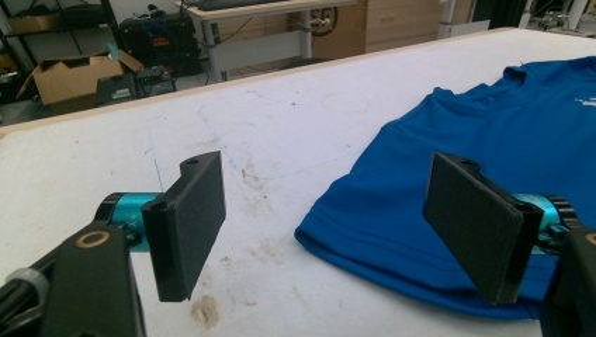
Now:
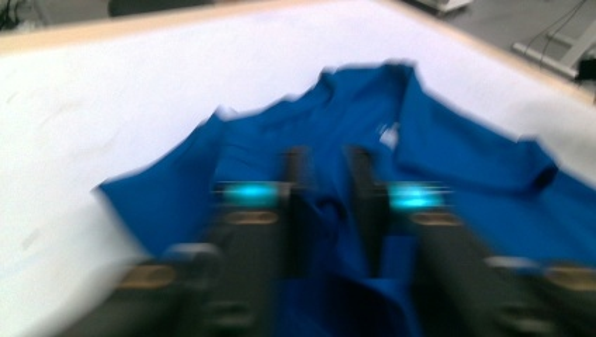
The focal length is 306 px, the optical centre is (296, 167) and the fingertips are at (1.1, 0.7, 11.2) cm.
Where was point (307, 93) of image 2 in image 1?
[498, 82]
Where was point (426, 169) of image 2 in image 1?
out of view
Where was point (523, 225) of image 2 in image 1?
out of view
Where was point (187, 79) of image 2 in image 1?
[398, 80]
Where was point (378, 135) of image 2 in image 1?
[580, 102]
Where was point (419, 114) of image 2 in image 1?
out of view
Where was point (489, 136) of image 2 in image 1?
out of view
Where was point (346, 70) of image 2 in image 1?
[532, 63]
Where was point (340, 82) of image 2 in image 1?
[529, 71]
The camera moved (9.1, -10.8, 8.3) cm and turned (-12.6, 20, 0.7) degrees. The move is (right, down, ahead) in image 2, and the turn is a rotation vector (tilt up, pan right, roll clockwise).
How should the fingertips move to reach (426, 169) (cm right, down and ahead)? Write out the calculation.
Same point in image 1: out of view, so can't triangulate
Depth ≈ 23.2 cm
Right of the camera = (x - centre x) * depth / focal length = (426 - 296) * 23.2 / 306 = 9.9 cm
Down from the camera = (y - centre y) * depth / focal length = (169 - 167) * 23.2 / 306 = 0.2 cm
Offset = (right, down, depth) - fingertips = (9.9, 0.2, 23.2) - (1.1, 0.7, 11.2) = (8.8, -0.5, 12.0) cm
Between the fingers? no
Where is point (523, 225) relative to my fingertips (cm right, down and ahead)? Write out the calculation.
Same point in image 1: out of view, so can't triangulate
Depth ≈ 21.1 cm
Right of the camera ≈ 15.9 cm
Down from the camera ≈ 4.0 cm
Offset = (right, down, depth) - fingertips = (15.9, 4.0, 21.1) - (1.1, 0.7, 11.2) = (14.8, 3.3, 9.9) cm
Between the fingers? no
